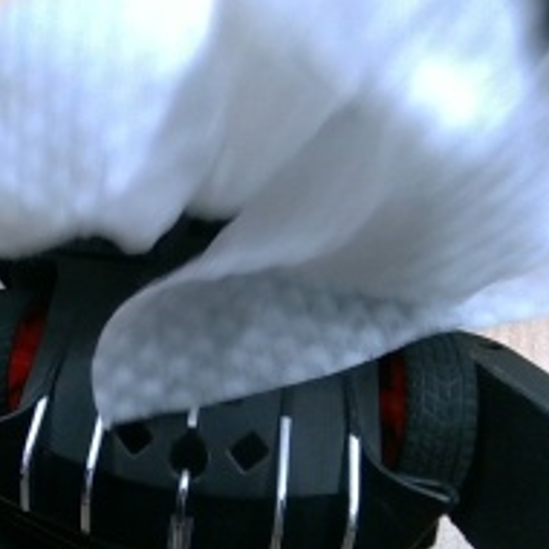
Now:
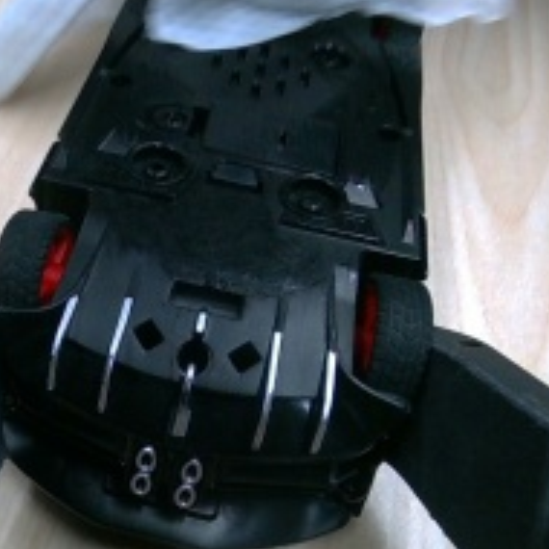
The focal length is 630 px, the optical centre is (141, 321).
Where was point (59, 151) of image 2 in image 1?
hidden
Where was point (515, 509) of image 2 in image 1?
on the gripper
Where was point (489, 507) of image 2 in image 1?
on the gripper
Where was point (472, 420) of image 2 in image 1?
on the gripper
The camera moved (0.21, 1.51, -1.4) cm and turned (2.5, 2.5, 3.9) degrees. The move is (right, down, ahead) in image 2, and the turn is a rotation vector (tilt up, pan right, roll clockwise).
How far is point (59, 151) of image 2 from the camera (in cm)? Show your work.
In image 1: hidden, so can't triangulate
Estimated depth ~ 9.8 cm
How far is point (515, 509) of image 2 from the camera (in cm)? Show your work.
In image 1: it moves with the camera, so can't triangulate
Estimated depth ~ 6.9 cm
